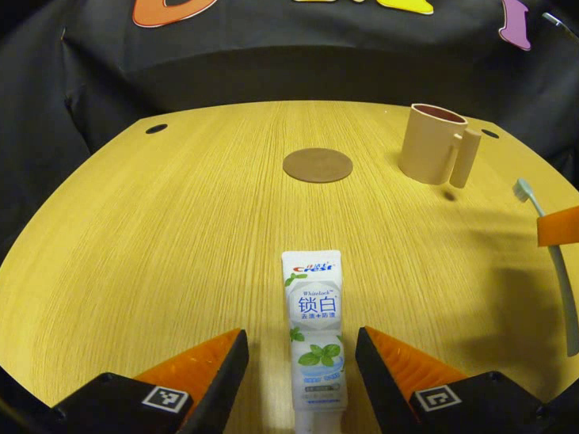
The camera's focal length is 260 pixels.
Query: How far is point (213,189) from me, looking through this camera, in inches? Don't use digits.
Result: eleven inches
Query: distance camera point (355,377)
Give it in inches. Don't use digits.
Result: five inches
Query: Which sits in front relative to the camera, point (303,52) or point (213,145)?
Result: point (213,145)
Query: What is the distance between point (228,381) and point (363,248), measured point to point, in inches? Don't use digits.
Result: six inches
Query: How far back from the lens is point (331,142), in inches? Don't use digits.
Result: fifteen inches
Query: So how far away from us is point (363,248) in this picture, in inches? Don't use digits.
Result: eight inches
Query: Distance of point (228,381) from the lens, in inches? Don't use digits.
Result: four inches
Query: Tell me how far it is between point (303,52) and point (213,145). Give it in inches. Don't use digits.
Result: fourteen inches
